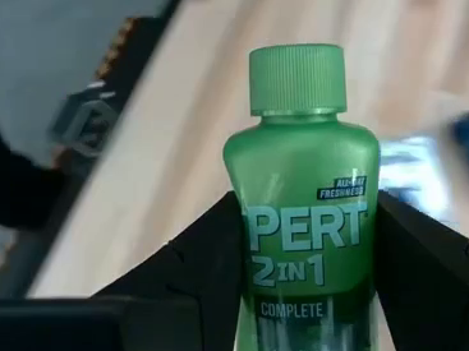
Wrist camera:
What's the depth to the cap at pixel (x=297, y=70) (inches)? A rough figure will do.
About 4 inches.
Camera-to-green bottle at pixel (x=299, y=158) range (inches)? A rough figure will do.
About 3 inches.
